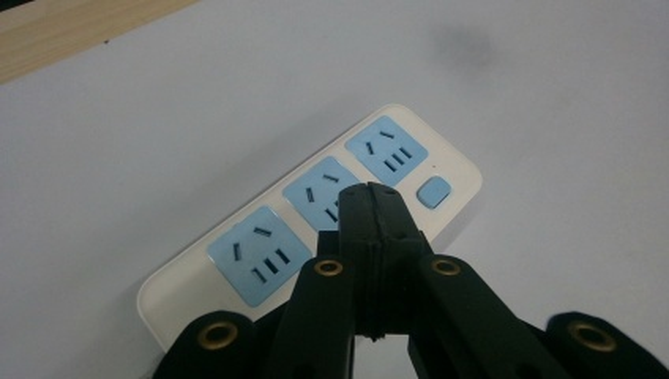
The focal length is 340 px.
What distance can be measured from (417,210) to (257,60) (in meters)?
0.154

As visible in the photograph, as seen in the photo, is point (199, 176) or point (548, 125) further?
point (548, 125)

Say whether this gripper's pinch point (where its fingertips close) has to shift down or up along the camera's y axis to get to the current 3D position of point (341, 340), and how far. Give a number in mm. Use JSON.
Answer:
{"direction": "down", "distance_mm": 17}

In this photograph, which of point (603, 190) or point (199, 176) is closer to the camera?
point (199, 176)

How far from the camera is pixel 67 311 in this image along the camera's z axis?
15.5cm

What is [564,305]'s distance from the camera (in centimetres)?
18.4

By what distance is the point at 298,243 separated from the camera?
15.1 cm

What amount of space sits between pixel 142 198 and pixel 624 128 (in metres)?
0.329

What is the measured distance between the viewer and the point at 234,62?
23.4 cm

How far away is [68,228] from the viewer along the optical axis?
172 mm

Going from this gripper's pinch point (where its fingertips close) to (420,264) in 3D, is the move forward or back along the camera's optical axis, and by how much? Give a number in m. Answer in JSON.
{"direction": "back", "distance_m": 0.039}

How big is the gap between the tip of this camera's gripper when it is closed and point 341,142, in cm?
7.4

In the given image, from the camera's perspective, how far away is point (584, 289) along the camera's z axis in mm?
189

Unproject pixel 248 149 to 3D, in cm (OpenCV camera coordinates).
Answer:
(-5.1, -2.4, 20.5)

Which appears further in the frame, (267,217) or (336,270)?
(267,217)

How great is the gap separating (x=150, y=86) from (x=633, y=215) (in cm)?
31.9

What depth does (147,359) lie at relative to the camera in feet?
0.493

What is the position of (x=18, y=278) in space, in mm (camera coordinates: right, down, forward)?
(-147, 42, 159)

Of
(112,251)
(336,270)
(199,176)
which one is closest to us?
(336,270)

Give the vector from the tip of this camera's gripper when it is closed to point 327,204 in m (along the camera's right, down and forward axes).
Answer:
(-0.013, 0.001, 0.049)

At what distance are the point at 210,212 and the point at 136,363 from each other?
0.076 m

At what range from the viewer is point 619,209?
217 millimetres

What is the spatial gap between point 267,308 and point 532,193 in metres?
0.177

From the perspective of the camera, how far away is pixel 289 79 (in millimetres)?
233

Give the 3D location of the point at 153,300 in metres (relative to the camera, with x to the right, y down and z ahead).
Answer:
(-0.071, 0.044, 0.135)

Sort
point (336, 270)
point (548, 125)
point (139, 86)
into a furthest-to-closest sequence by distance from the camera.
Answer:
point (548, 125), point (139, 86), point (336, 270)

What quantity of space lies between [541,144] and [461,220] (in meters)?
0.091
